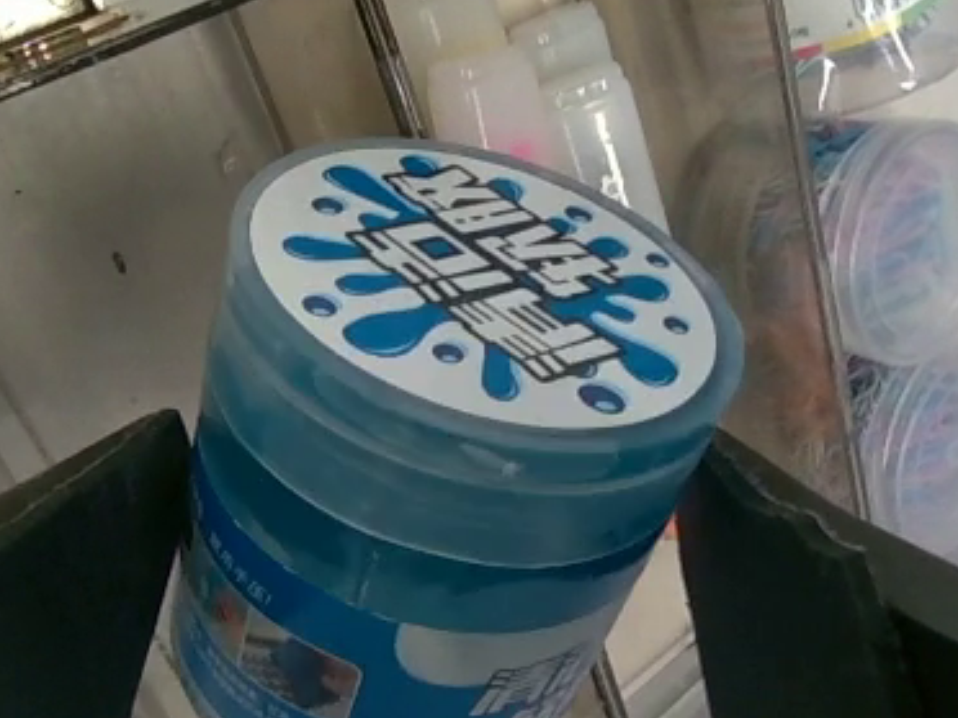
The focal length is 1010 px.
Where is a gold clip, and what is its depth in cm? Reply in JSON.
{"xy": [32, 3], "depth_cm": 13.9}
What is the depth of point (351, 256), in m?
0.114
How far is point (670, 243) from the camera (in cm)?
13.7
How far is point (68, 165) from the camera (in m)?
0.184
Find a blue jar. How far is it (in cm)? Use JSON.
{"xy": [472, 371], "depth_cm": 10.2}
